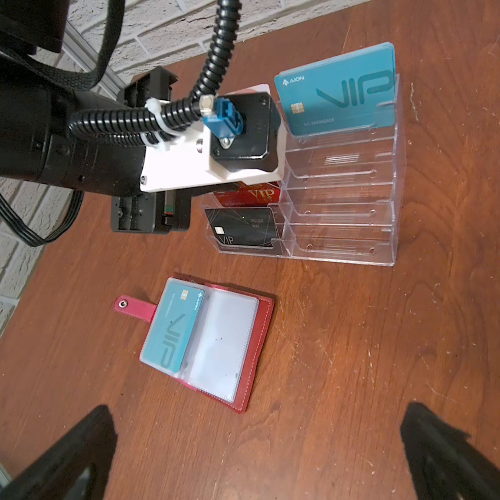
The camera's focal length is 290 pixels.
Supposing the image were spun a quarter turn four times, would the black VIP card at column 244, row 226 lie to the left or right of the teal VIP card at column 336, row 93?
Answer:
Left
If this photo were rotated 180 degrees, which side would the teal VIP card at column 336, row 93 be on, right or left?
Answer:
Left
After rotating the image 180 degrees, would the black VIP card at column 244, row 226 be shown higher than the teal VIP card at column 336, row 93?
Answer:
Yes
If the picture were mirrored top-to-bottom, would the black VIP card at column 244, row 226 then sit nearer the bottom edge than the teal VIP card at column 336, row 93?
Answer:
No
